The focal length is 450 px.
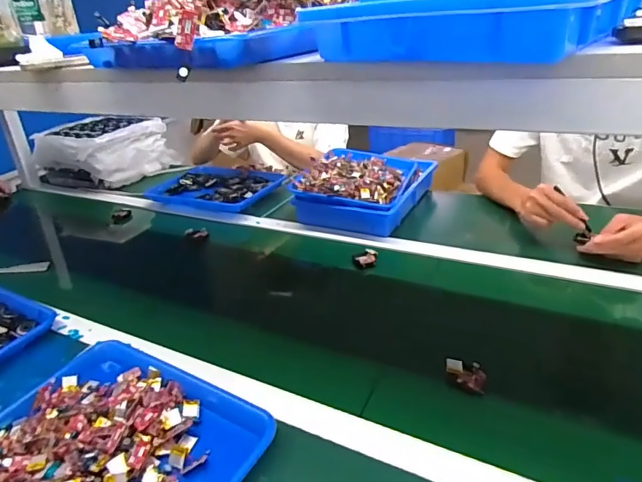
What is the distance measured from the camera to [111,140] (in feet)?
4.12

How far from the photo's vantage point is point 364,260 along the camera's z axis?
33.73 inches

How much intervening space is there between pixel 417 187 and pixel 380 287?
317mm

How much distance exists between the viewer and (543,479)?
0.54 meters

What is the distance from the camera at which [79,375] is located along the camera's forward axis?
64.5cm

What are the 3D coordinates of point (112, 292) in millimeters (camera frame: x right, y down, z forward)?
(-783, 183, 1730)

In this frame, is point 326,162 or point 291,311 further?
point 291,311

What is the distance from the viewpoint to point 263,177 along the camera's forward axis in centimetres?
121.5

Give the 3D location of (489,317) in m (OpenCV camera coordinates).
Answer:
(0.277, 0.122, 0.767)

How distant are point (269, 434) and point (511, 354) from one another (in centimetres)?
45.1

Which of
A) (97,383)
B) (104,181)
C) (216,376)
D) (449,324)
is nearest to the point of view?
(97,383)

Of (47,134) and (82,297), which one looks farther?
(82,297)

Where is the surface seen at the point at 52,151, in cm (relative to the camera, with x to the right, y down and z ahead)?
(-77.9, -26.4, 128.9)

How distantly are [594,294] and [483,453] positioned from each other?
0.42 meters

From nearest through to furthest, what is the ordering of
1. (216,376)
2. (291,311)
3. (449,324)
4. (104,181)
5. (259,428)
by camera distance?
(259,428) < (449,324) < (216,376) < (104,181) < (291,311)

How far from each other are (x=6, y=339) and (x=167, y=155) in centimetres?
79.6

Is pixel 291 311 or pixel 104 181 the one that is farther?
pixel 291 311

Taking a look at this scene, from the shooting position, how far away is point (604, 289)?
81.6 centimetres

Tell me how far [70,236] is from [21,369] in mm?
913

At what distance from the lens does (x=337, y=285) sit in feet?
4.72

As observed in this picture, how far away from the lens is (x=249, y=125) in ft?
3.76

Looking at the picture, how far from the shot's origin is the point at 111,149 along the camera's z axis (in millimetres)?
1259

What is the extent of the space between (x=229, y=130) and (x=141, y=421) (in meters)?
0.78
